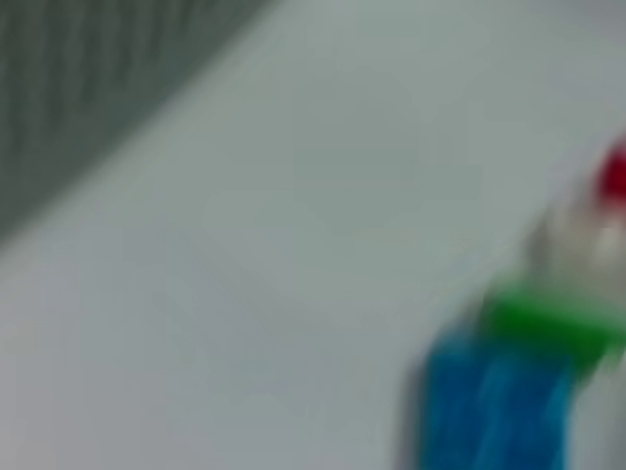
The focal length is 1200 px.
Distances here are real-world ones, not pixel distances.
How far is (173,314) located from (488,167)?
10.3 cm

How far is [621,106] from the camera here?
363 millimetres

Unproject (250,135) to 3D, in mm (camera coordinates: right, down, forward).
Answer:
(-17, -27, 328)

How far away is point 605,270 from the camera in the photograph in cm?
31.2

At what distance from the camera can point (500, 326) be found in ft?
0.953

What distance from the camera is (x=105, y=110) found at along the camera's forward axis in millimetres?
268

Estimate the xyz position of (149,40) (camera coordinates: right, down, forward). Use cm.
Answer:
(-3.6, -4.3, 26.3)

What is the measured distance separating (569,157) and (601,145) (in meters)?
0.012

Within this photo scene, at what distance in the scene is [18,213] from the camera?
27.0 cm

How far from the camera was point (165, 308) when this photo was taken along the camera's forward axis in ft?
0.962

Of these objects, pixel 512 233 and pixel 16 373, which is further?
pixel 512 233

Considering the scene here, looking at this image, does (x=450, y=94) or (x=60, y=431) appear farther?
(x=450, y=94)

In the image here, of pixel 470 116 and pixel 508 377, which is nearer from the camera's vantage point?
pixel 508 377

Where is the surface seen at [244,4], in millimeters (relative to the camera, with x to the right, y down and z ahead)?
(-17, -59, 306)

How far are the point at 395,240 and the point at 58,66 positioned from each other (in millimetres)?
114

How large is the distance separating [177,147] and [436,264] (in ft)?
0.248

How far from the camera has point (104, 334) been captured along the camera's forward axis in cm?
28.6

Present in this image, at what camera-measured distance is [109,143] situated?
0.293 meters

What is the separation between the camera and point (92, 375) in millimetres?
279

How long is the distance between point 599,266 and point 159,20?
130mm
